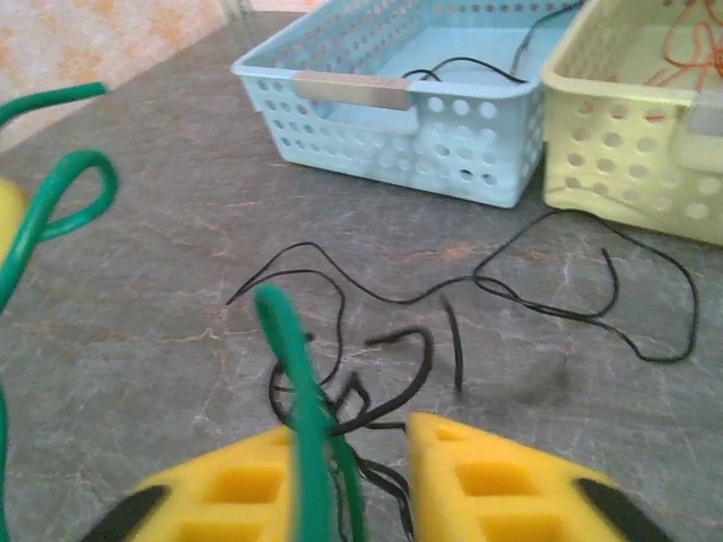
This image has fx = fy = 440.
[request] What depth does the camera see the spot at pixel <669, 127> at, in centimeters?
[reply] 18.8
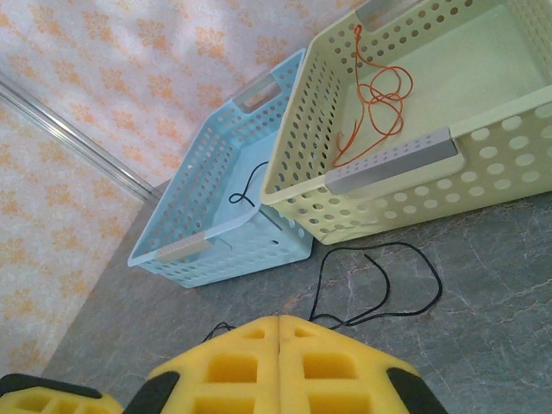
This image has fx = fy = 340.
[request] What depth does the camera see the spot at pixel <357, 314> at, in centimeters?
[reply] 24.8
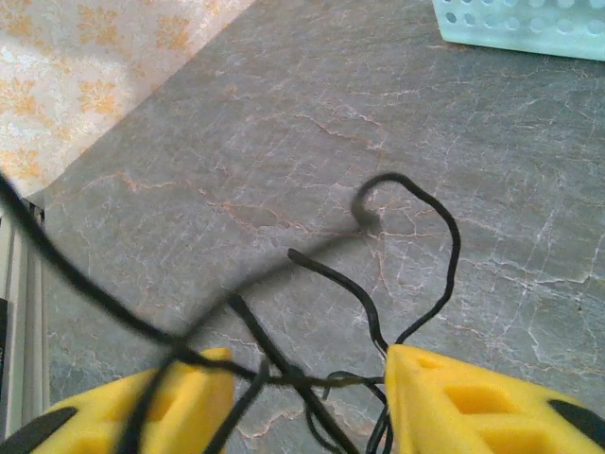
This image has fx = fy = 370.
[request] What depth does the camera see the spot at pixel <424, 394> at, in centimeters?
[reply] 6.7
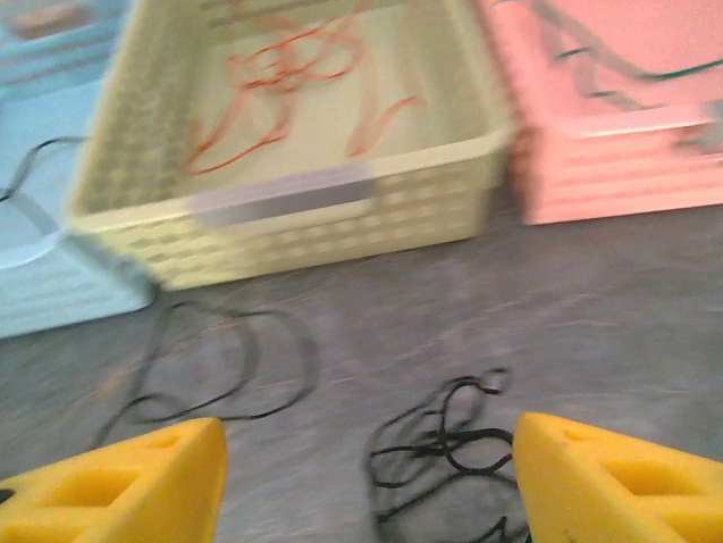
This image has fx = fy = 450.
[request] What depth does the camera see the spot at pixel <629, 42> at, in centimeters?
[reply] 31.6
